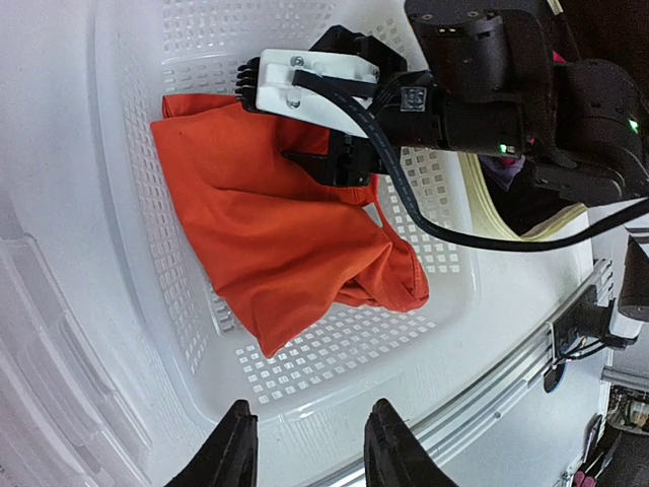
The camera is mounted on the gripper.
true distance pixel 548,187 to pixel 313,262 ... 17.4 centimeters
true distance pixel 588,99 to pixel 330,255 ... 20.8 centimeters
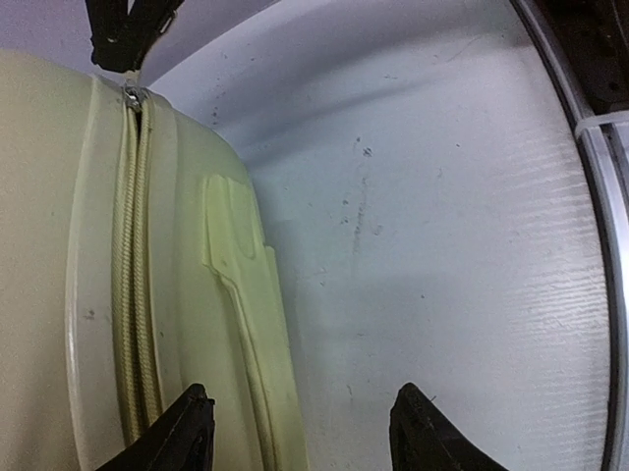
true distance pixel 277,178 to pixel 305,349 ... 12.5 centimeters
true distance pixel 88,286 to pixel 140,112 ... 8.0 centimeters
